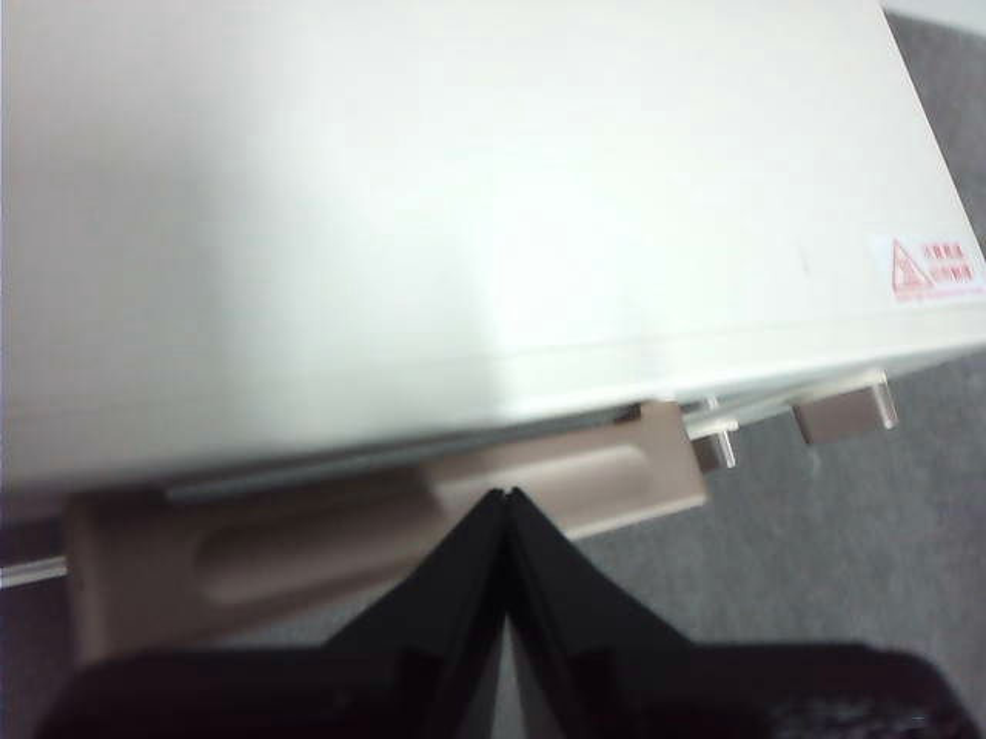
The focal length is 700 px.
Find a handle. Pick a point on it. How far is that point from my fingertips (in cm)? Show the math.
Where the fingertips would meet: at (510, 538), depth ~ 12.3 cm
Handle: at (402, 516), depth ~ 14.0 cm
Ahead = object depth - fingertip depth = 14.0 - 12.3 = 1.7 cm
Right of the fingertips ~ -2.1 cm
Down from the fingertips ~ 0.0 cm
Distance = sqrt(ahead**2 + right**2 + down**2) = sqrt(1.7**2 + (-2.1)**2 + 0.0**2) = 2.7 cm
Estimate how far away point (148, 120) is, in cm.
13.1
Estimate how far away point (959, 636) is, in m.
0.488
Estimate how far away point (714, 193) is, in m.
0.193
